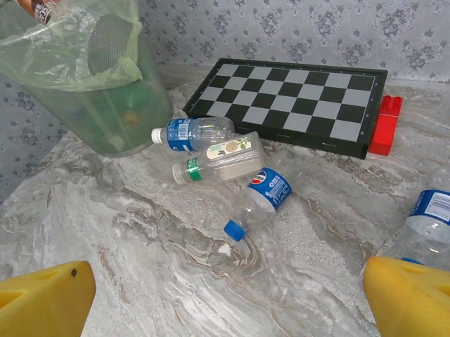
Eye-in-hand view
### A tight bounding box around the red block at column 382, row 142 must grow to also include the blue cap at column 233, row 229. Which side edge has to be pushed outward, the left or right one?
left

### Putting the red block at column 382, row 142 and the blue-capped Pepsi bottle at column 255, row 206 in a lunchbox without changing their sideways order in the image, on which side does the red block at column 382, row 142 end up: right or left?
right

